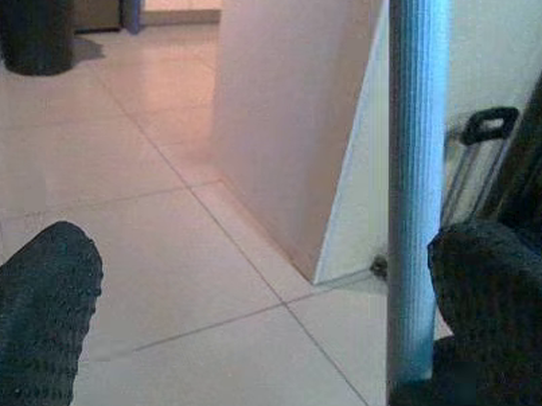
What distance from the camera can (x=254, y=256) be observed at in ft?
4.119

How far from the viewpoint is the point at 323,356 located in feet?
3.444

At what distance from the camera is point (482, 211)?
4.526ft

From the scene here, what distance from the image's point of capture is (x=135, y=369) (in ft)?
3.151

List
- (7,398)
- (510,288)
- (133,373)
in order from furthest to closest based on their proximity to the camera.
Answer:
(133,373) > (510,288) > (7,398)

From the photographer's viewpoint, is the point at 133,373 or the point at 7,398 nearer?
the point at 7,398

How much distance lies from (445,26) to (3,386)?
0.543 ft

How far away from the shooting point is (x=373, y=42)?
0.961m

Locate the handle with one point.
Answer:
(418, 159)

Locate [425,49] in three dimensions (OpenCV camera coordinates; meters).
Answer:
(0.049, -0.049, 0.178)

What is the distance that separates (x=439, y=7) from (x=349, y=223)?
1004mm

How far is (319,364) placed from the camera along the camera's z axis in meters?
1.034

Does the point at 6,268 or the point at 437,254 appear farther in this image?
the point at 437,254

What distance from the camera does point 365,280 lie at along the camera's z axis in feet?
4.082

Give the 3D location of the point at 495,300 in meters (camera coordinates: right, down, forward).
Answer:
(0.034, 0.015, 0.085)

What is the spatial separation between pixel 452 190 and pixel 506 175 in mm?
191

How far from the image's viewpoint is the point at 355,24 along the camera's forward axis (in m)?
0.994

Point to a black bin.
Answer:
[36, 8]

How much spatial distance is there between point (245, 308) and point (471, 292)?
1049 millimetres
